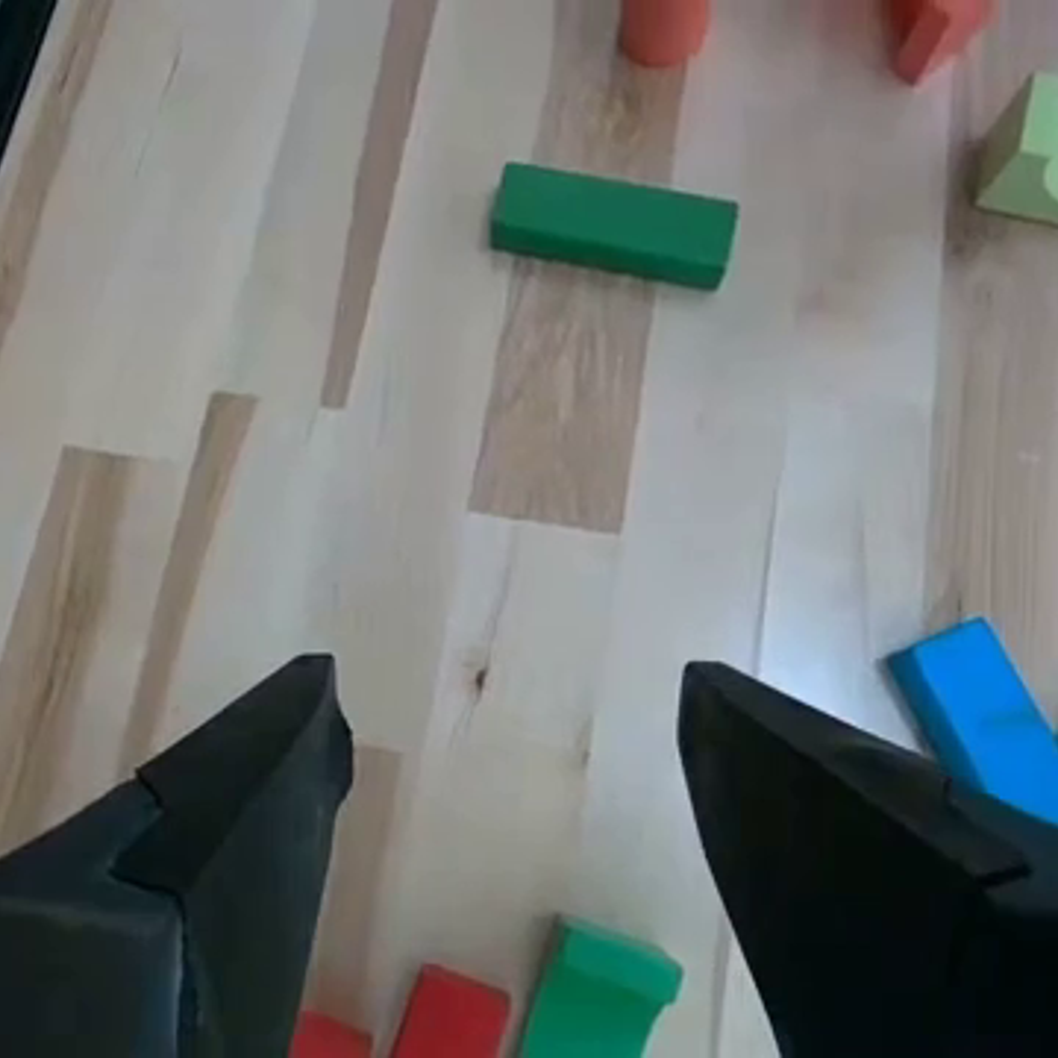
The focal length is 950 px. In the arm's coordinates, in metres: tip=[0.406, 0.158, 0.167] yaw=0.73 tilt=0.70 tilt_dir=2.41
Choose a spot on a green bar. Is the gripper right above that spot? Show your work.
Green bar: at (618, 224)
Where the gripper would land: (518, 797)
Error right in the picture ≈ 0.035 m
Error up in the picture ≈ 0.170 m
Picture right, in the arm's axes = (cos(yaw), sin(yaw)) = (cos(0.73), sin(0.73)) = (0.745, 0.667)
Picture up, in the arm's axes = (-sin(yaw), cos(yaw)) = (-0.667, 0.745)
Move = error right * picture right + error up * picture up = 0.035 * (0.745, 0.667) + 0.170 * (-0.667, 0.745) = (-0.087, 0.150) m
Target = tip + move = (0.406, 0.158) + (-0.087, 0.150) = (0.319, 0.308) m
Distance to move = sqrt((-0.087)^2 + 0.150^2) = 0.173 m
Lined up (within 0.02 m)? 0.173 >= 0.02, so no
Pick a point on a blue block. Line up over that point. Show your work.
Blue block: at (956, 677)
Where the gripper would land: (518, 797)
Error right in the picture ≈ 0.117 m
Error up in the picture ≈ 0.030 m
Picture right, in the arm's axes = (cos(yaw), sin(yaw)) = (cos(0.73), sin(0.73)) = (0.745, 0.667)
Picture up, in the arm's axes = (-sin(yaw), cos(yaw)) = (-0.667, 0.745)
Move = error right * picture right + error up * picture up = 0.117 * (0.745, 0.667) + 0.030 * (-0.667, 0.745) = (0.067, 0.100) m
Target = tip + move = (0.406, 0.158) + (0.067, 0.100) = (0.473, 0.258) m
Distance to move = sqrt(0.067^2 + 0.100^2) = 0.120 m
Lined up to begin with (within 0.02 m)? 0.120 >= 0.02, so no
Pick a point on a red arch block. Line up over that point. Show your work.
Red arch block: at (930, 54)
Where the gripper would land: (518, 797)
Error right in the picture ≈ 0.138 m
Error up in the picture ≈ 0.228 m
Picture right, in the arm's axes = (cos(yaw), sin(yaw)) = (cos(0.73), sin(0.73)) = (0.745, 0.667)
Picture up, in the arm's axes = (-sin(yaw), cos(yaw)) = (-0.667, 0.745)
Move = error right * picture right + error up * picture up = 0.138 * (0.745, 0.667) + 0.228 * (-0.667, 0.745) = (-0.049, 0.262) m
Target = tip + move = (0.406, 0.158) + (-0.049, 0.262) = (0.357, 0.420) m
Distance to move = sqrt((-0.049)^2 + 0.262^2) = 0.267 m
Lined up to begin with (within 0.02 m)? 0.267 >= 0.02, so no
